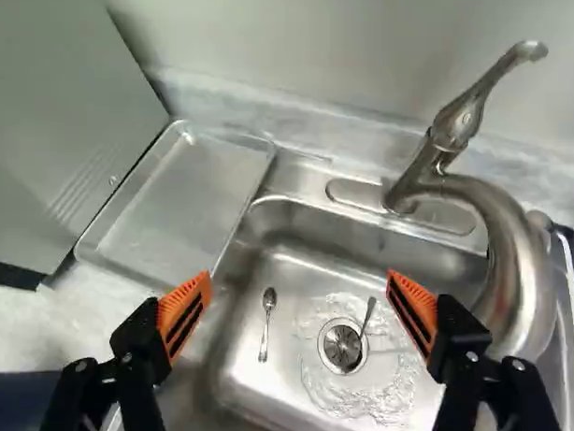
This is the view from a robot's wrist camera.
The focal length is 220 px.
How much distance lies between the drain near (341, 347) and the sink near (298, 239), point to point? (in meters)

I get 0.254 meters.

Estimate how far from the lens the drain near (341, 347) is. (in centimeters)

Somewhere near 47.1 centimeters.

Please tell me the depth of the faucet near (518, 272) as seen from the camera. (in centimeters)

About 14.3 centimeters.

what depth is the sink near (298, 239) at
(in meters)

It's 0.505 meters away.

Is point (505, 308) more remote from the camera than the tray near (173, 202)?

No.

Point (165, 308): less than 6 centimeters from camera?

No.

